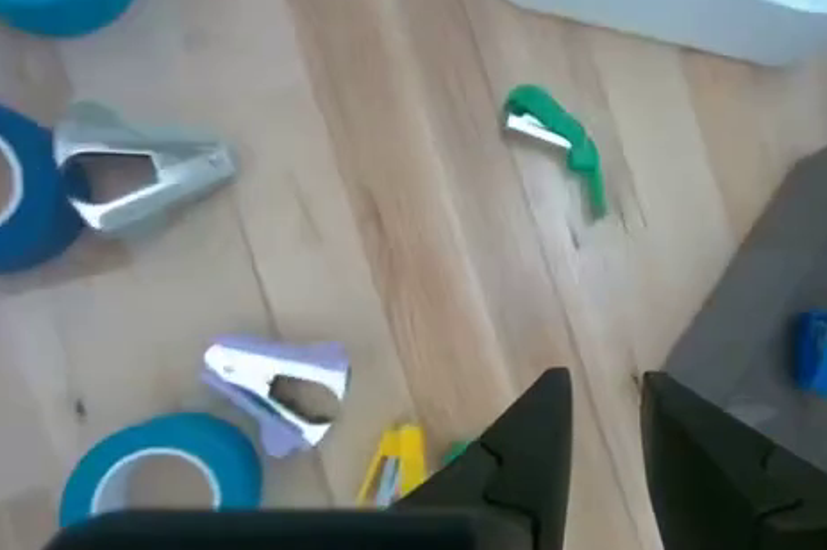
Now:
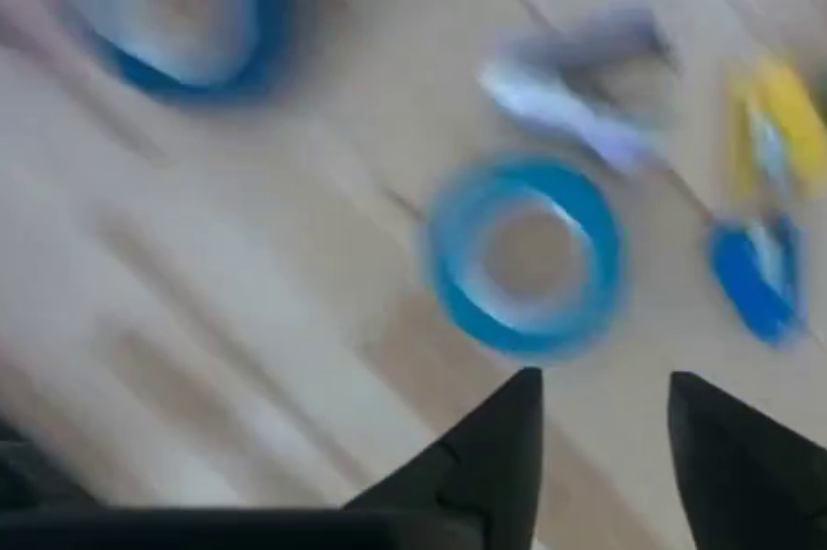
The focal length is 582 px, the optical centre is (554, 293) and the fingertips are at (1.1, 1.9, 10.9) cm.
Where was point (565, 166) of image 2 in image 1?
[239, 430]
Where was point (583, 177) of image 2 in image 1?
[249, 443]
